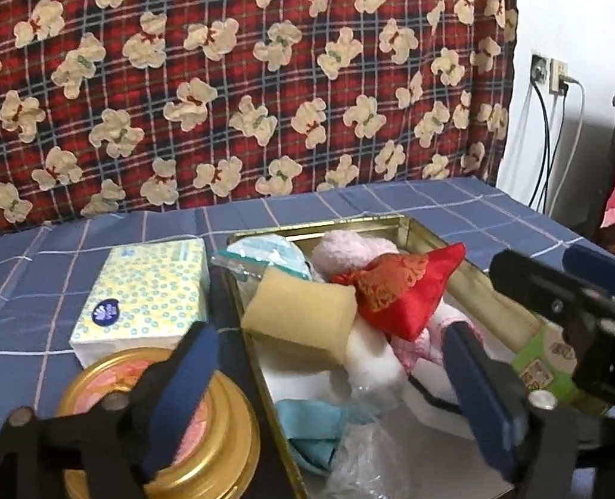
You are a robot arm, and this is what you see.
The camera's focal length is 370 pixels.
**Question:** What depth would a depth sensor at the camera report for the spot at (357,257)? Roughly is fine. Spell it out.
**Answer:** twenty-eight centimetres

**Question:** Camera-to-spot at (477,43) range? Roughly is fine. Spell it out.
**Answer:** fifty-six centimetres

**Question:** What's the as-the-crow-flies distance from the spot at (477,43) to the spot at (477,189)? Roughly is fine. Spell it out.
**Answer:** twenty-nine centimetres

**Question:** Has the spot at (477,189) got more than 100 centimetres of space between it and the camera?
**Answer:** no

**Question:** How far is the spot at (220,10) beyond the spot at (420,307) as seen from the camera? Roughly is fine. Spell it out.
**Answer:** eighteen centimetres

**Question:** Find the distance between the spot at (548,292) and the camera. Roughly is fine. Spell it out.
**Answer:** ten centimetres

